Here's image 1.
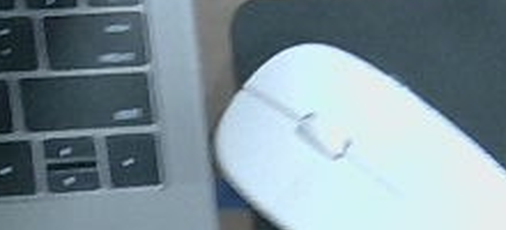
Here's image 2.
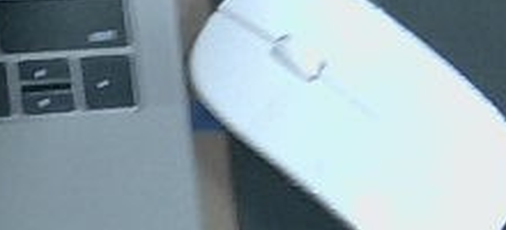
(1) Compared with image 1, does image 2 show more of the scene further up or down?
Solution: down
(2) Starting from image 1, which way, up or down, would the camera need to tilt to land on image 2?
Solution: down
